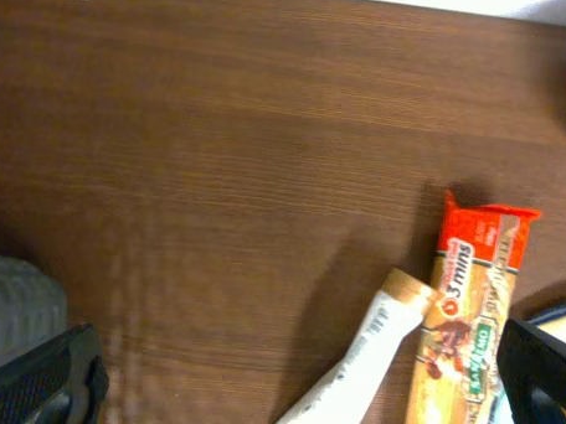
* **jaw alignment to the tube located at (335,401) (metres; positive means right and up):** 0.03, -0.26
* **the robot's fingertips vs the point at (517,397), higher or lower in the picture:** higher
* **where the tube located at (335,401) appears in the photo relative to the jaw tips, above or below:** below
